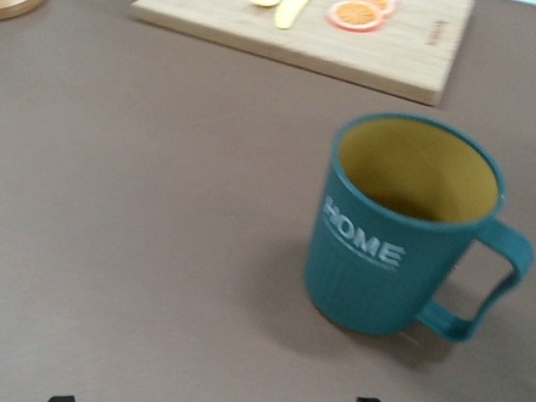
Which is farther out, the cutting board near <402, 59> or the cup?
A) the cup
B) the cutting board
B) the cutting board

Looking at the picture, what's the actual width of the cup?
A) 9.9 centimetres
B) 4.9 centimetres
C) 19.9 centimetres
A) 9.9 centimetres

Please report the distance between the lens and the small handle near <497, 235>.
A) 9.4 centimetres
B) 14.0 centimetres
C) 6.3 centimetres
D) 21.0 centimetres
D) 21.0 centimetres

